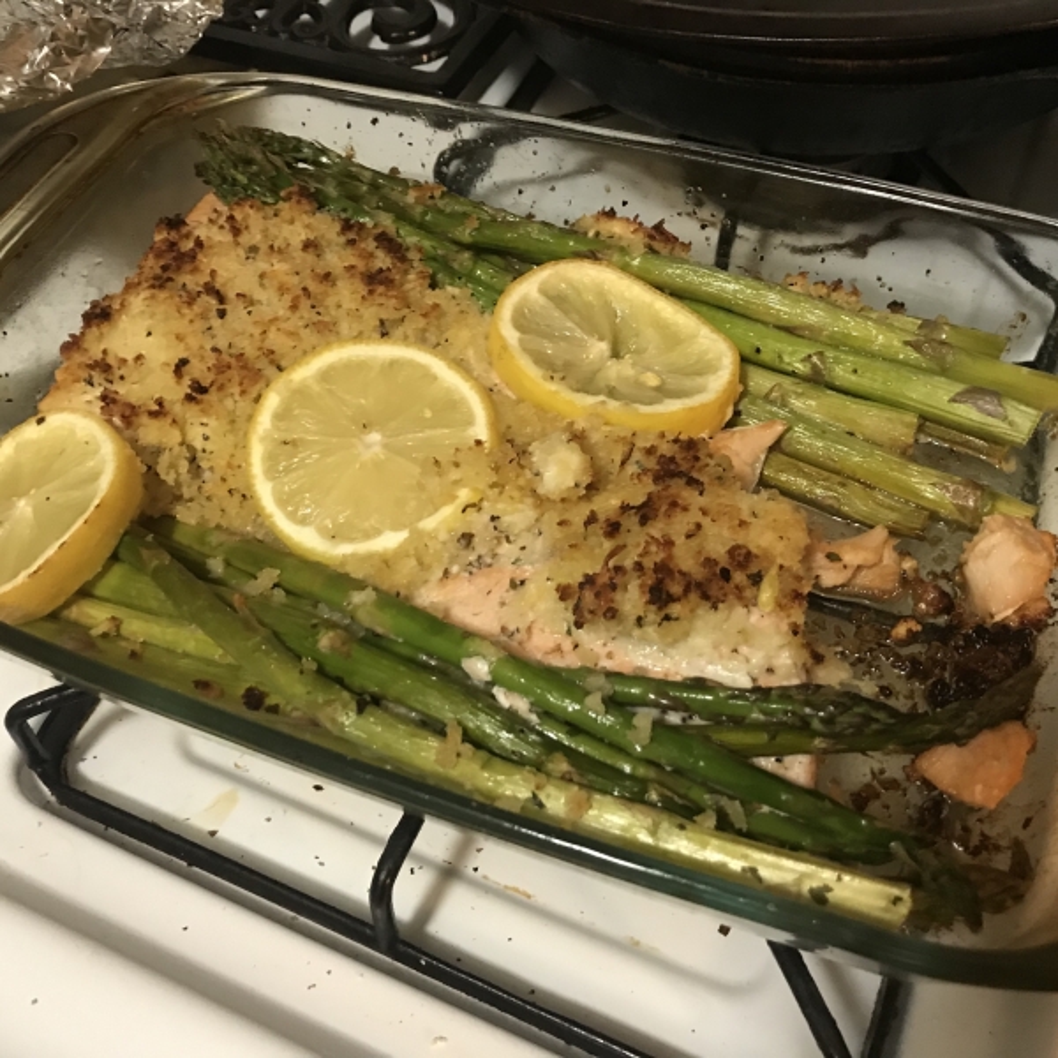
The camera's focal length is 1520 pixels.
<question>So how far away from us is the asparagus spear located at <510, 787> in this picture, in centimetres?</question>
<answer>Approx. 32.2 centimetres.</answer>
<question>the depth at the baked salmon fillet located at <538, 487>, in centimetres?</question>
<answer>Approx. 35.8 centimetres.</answer>
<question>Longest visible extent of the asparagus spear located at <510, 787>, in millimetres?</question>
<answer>Approx. 193 millimetres.</answer>
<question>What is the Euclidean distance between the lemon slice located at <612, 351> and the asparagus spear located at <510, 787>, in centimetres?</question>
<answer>Approx. 11.7 centimetres.</answer>
